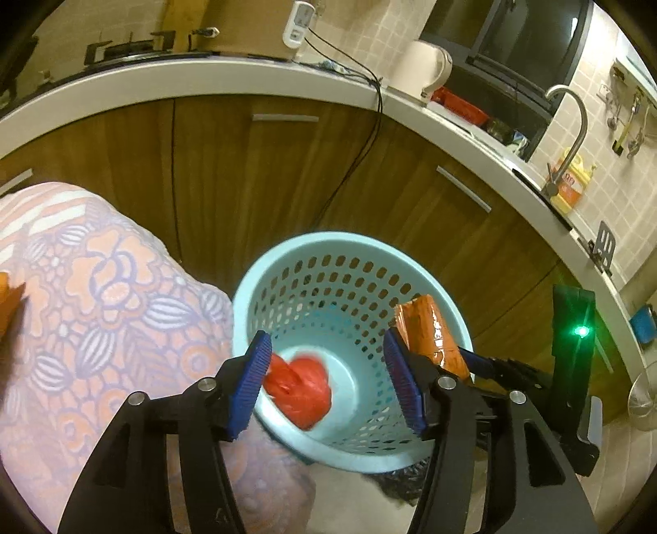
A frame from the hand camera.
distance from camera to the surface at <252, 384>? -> 0.091 meters.
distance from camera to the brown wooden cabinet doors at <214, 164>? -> 0.368 meters.
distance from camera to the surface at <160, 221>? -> 0.366 meters.
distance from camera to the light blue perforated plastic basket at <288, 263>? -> 0.280 meters.
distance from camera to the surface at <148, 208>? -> 0.332 meters.
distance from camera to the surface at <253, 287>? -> 0.224 meters.
